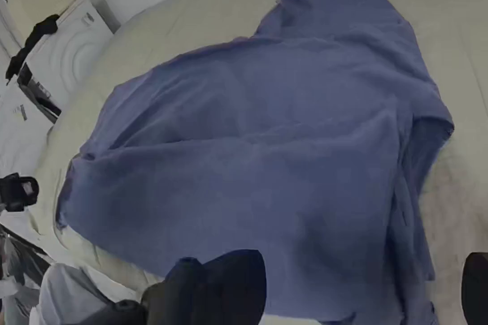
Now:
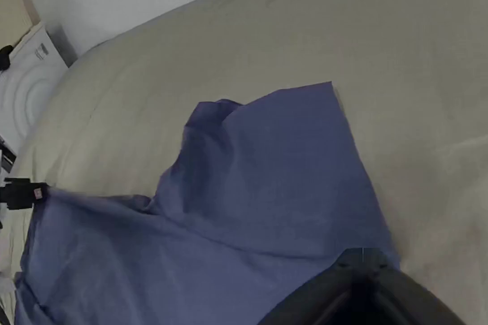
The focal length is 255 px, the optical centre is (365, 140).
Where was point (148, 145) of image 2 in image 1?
[238, 24]
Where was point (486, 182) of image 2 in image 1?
[462, 7]
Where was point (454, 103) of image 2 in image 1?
out of view
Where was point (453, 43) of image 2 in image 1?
out of view
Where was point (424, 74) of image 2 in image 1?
out of view
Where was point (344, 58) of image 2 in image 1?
out of view
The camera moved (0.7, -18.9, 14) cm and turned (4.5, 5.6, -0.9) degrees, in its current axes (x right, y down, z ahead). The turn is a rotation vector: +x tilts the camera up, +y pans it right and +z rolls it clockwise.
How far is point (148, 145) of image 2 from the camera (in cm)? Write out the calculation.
Match in image 1: (238, 24)
Lens distortion: too large to triangulate
Depth ~ 24.5 cm
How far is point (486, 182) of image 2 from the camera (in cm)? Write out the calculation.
Match in image 1: (462, 7)
Lens distortion: too large to triangulate
Depth ~ 18.8 cm
